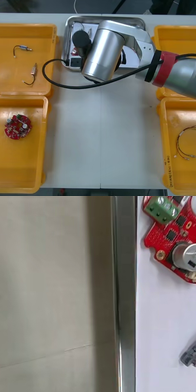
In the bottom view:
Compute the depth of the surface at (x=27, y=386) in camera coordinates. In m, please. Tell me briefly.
From the viewpoint of this photo, the surface at (x=27, y=386) is 0.153 m away.

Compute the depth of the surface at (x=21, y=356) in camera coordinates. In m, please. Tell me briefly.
From the viewpoint of this photo, the surface at (x=21, y=356) is 0.145 m away.

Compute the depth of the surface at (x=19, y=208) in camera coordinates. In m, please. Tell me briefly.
From the viewpoint of this photo, the surface at (x=19, y=208) is 0.120 m away.

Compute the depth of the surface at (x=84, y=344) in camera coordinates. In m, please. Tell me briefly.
From the viewpoint of this photo, the surface at (x=84, y=344) is 0.158 m away.

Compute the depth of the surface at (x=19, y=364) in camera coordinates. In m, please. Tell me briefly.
From the viewpoint of this photo, the surface at (x=19, y=364) is 0.146 m away.

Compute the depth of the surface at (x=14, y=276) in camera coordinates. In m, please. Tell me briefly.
From the viewpoint of this photo, the surface at (x=14, y=276) is 0.129 m away.

